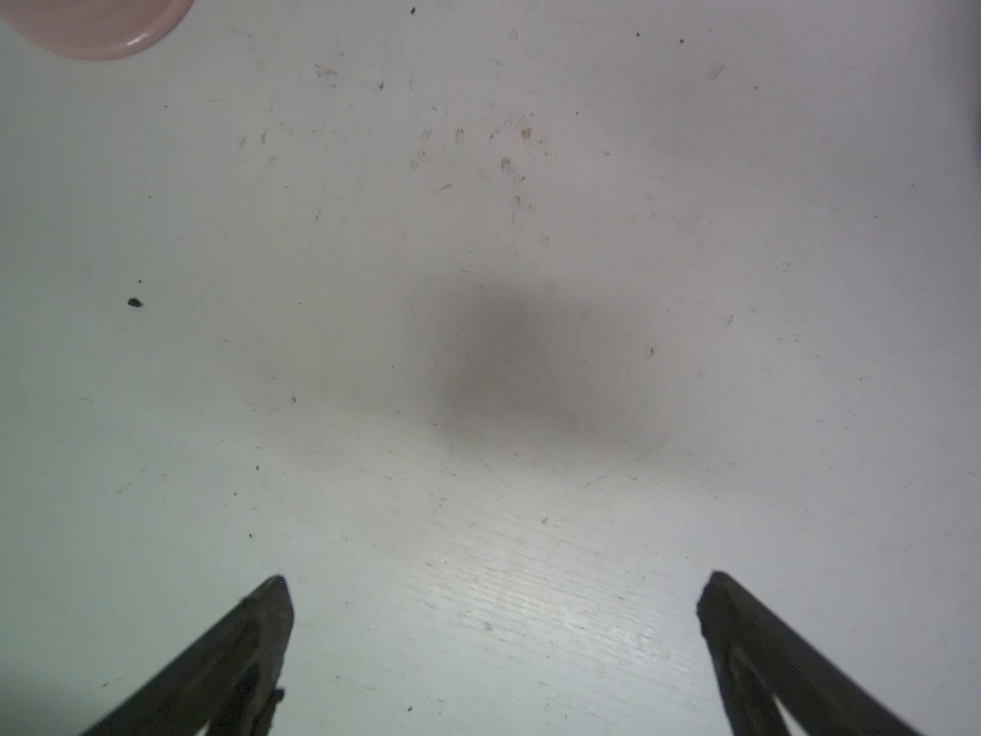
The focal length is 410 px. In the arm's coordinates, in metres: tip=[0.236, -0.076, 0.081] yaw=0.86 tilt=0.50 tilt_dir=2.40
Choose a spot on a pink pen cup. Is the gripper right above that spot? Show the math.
Pink pen cup: pixel (82, 29)
Going straight down, the gripper lands at: (496, 501)
Error right in the image ≈ -0.155 m
Error up in the image ≈ 0.170 m
Image right, in the arm's axes = (cos(yaw), sin(yaw)) = (cos(0.86), sin(0.86)) = (0.652, 0.758)
Image up, in the arm's axes = (-sin(yaw), cos(yaw)) = (-0.758, 0.652)
Move = error right * image right + error up * image up = -0.155 * (0.652, 0.758) + 0.170 * (-0.758, 0.652) = (-0.230, -0.007) m
Goal = tip + move = (0.236, -0.076) + (-0.230, -0.007) = (0.006, -0.083) m
Distance to move = sqrt((-0.230)^2 + (-0.007)^2) = 0.230 m
Lined up (within 0.02 m)? 0.230 >= 0.02, so no
